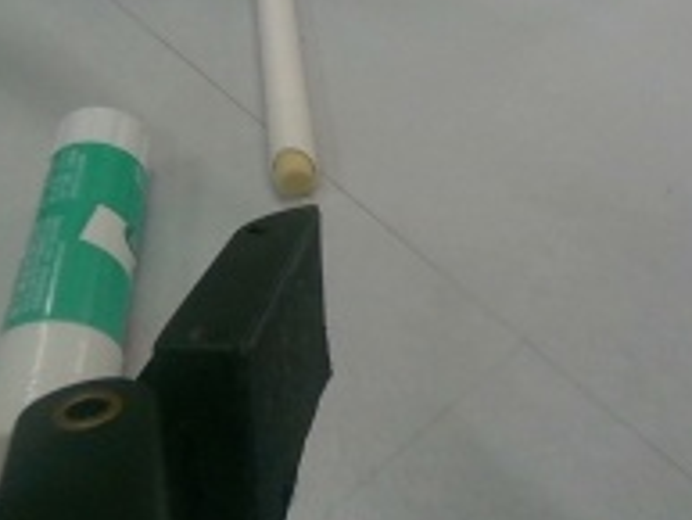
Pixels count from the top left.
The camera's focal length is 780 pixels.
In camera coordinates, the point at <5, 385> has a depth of 16.5 centimeters.
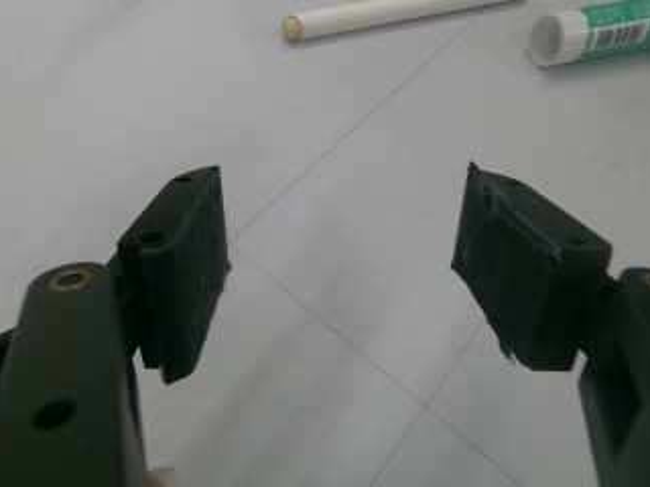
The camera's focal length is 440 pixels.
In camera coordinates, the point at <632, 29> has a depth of 21.8 centimeters.
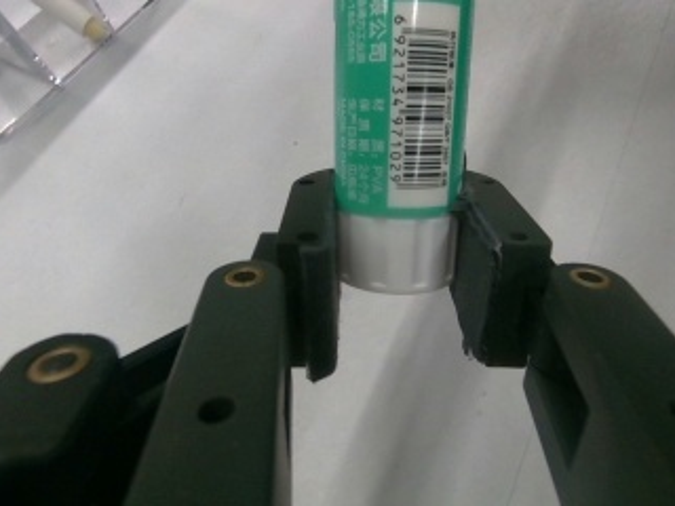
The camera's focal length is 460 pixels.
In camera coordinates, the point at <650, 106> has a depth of 18.4 centimeters.
